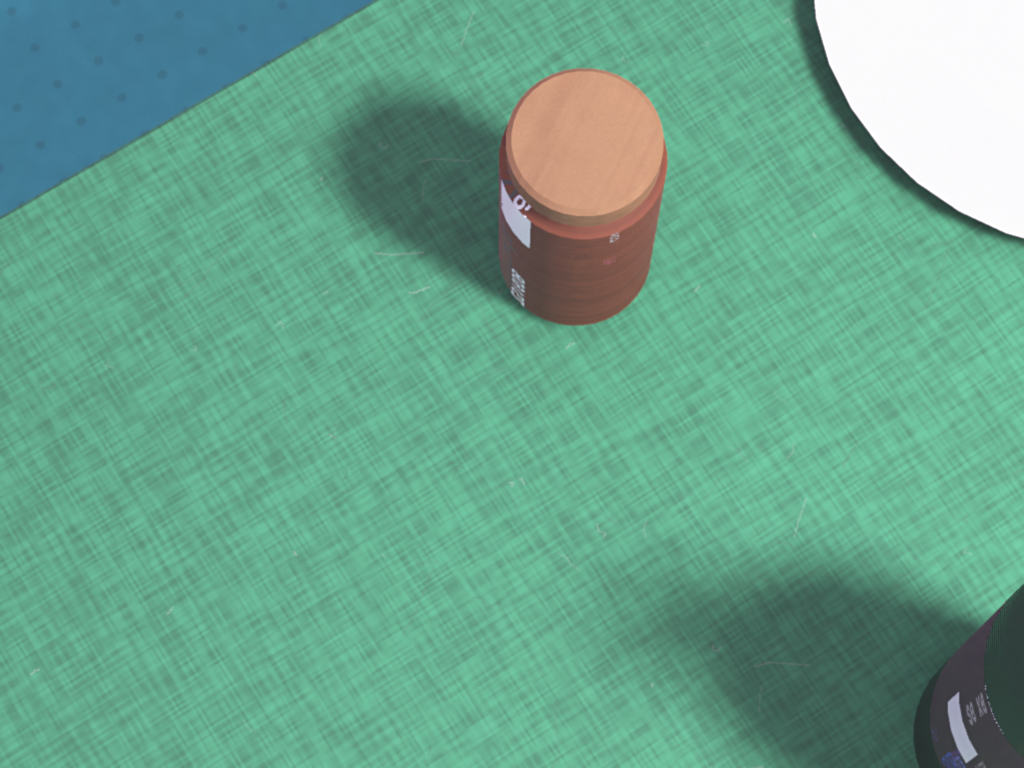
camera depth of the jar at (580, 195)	908 mm
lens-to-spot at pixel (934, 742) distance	945 mm
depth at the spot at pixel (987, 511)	1013 mm
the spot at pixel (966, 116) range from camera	1050 mm
